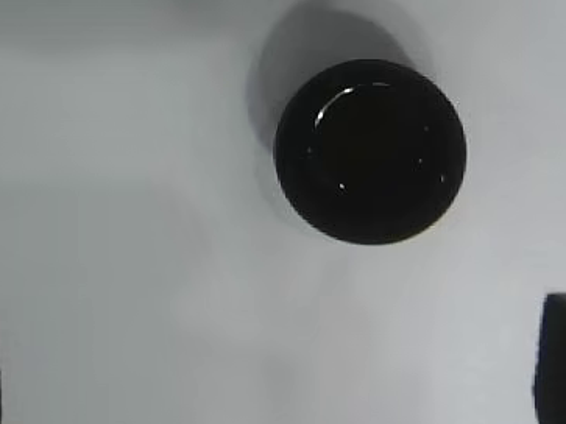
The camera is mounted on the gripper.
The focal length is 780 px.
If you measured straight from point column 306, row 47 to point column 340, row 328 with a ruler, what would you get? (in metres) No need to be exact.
Estimated: 0.10 metres.
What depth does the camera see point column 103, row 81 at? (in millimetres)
Looks like 247 millimetres.
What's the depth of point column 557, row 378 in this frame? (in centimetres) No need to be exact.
Around 12 centimetres.
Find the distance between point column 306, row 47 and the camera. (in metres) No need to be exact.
Maybe 0.24 metres.
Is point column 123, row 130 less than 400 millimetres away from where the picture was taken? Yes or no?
yes
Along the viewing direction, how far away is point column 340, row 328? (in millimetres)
That's 269 millimetres.
